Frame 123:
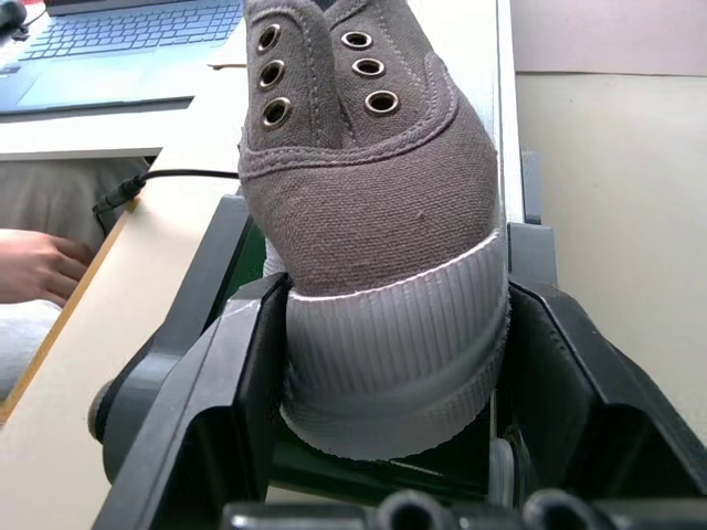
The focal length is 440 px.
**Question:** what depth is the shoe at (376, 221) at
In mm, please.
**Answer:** 77 millimeters

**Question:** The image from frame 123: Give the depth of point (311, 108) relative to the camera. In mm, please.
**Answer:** 89 millimeters

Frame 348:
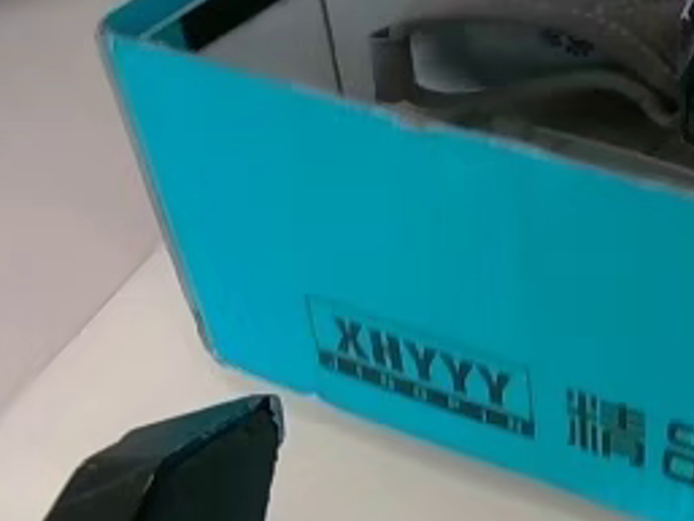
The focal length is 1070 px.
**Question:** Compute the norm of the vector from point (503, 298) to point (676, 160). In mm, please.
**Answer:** 58 millimeters

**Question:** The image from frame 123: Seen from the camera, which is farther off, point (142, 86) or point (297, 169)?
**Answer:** point (142, 86)

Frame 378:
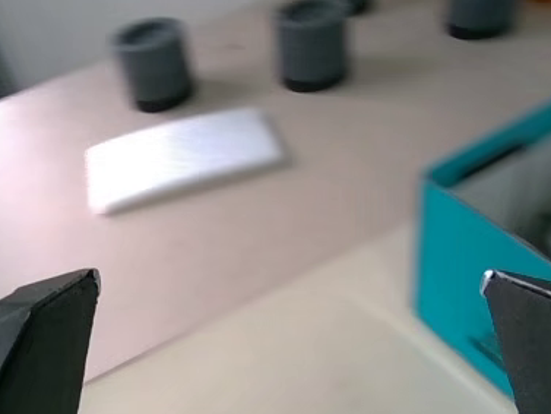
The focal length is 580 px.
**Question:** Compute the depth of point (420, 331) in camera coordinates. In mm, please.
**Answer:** 284 millimeters

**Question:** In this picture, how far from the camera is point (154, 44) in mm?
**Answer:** 465 millimeters

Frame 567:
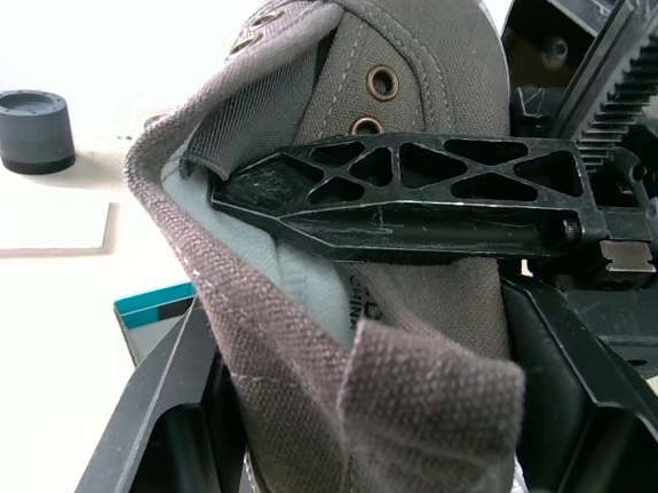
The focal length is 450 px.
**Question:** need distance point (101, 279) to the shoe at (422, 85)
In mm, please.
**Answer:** 287 millimeters

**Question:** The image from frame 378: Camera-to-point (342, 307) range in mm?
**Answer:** 302 millimeters

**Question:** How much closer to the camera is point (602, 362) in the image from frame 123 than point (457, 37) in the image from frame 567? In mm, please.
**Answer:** 33 millimeters

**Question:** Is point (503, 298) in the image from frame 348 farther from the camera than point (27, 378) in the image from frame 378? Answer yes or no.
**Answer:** yes

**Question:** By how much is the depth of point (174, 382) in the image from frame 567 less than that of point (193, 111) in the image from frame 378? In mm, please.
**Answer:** 433 millimeters

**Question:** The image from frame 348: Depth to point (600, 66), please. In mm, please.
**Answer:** 242 millimeters

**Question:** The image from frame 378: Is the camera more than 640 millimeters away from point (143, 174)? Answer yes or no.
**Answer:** no

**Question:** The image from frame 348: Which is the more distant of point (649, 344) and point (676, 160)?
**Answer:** point (676, 160)

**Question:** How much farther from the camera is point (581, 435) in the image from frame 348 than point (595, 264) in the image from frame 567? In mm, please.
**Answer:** 134 millimeters

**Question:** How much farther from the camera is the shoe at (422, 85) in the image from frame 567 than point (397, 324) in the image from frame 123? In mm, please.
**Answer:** 23 millimeters

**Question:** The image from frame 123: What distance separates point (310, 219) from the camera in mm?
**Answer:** 80 millimeters

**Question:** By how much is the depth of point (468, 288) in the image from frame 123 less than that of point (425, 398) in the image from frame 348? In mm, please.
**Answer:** 176 millimeters

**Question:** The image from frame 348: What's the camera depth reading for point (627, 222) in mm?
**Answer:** 185 millimeters

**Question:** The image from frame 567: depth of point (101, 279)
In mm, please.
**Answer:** 313 millimeters

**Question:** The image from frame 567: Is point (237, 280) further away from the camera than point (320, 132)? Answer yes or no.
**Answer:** no

